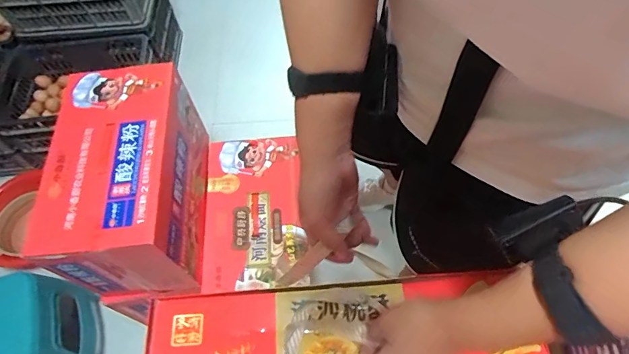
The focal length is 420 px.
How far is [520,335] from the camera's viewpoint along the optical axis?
0.325 meters

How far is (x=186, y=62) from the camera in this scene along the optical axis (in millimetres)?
1591

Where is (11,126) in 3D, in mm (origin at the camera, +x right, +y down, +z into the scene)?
(-869, -146, 1194)

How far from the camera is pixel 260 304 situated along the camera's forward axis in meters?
0.535

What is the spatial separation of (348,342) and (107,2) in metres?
1.217

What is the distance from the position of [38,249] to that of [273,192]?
1.586 ft

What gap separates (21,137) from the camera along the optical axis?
1.251 m

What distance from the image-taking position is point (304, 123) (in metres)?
0.417

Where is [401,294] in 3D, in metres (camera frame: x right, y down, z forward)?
(0.110, 0.148, 0.525)

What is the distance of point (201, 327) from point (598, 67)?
48.8cm

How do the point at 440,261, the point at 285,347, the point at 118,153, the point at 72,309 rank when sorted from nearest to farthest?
the point at 285,347, the point at 440,261, the point at 118,153, the point at 72,309

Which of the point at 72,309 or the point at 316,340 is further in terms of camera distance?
the point at 72,309

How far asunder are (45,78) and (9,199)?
41.4 centimetres

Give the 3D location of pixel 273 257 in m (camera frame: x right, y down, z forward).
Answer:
(-0.093, 0.180, 0.930)

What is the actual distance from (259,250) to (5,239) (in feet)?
2.857

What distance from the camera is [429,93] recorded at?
1.307 feet

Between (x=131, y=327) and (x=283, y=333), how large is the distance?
84.7 cm

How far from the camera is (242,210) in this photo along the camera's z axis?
98.1cm

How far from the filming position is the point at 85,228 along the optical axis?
70.0 cm

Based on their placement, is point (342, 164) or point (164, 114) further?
point (164, 114)

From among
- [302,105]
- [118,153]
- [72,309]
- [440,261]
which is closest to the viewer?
[302,105]

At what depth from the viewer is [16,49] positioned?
51.69 inches

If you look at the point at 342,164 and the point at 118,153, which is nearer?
the point at 342,164
